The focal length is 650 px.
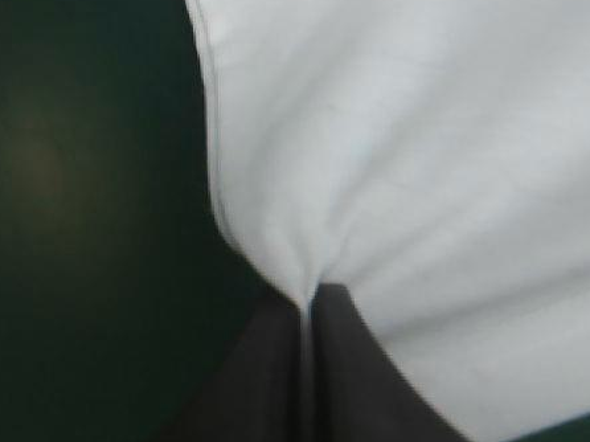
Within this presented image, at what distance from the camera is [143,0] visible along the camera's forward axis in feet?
0.632

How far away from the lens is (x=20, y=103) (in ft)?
0.663

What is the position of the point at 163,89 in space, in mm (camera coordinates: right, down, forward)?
(-41, -41, 199)

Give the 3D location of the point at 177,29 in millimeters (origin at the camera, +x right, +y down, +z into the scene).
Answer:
(-35, -58, 194)

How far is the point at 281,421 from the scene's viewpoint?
0.269ft

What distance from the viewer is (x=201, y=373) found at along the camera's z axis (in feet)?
0.729

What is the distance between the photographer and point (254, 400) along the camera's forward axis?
3.22 inches

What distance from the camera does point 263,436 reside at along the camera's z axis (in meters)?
0.074

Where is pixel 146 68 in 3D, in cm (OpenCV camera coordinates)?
(-4.6, -4.7, 19.8)

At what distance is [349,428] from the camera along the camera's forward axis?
0.076m

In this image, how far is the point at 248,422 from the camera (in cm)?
7.7

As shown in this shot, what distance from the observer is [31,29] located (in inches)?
7.72
